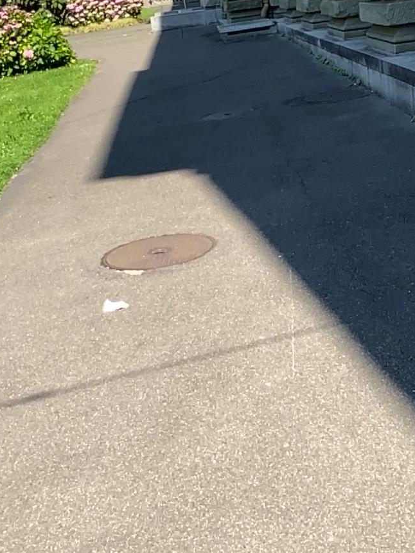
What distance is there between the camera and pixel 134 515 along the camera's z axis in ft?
9.96

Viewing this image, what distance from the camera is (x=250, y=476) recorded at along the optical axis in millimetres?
3145

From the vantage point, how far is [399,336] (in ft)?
13.1

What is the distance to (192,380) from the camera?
3926mm

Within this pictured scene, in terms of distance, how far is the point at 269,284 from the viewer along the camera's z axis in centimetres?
483

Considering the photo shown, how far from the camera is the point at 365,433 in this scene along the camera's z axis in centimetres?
330

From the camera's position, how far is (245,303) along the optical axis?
4.63 m

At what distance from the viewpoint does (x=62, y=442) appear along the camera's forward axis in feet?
11.7
